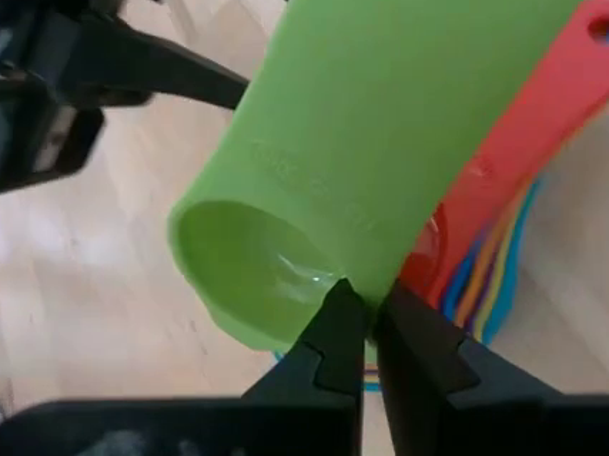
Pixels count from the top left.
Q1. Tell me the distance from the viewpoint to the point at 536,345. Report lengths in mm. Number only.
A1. 163

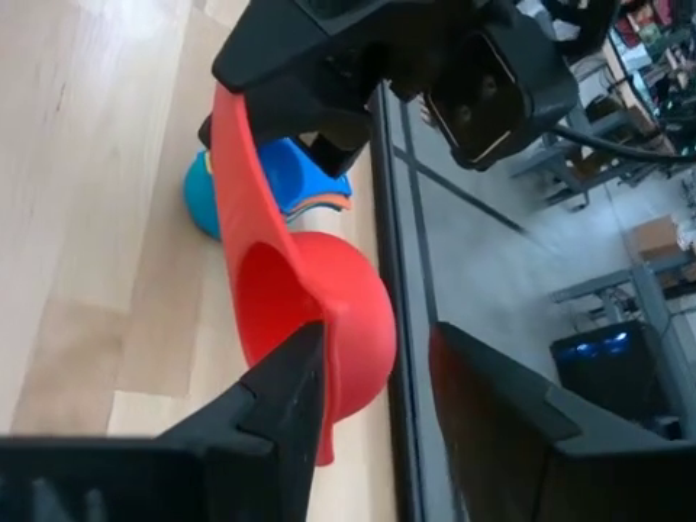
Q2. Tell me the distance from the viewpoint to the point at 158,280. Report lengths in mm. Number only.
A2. 317

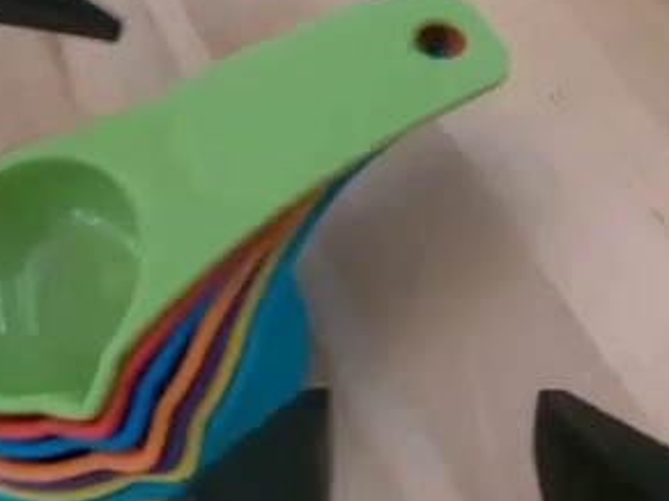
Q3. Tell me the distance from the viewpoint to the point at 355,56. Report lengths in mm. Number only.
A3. 149

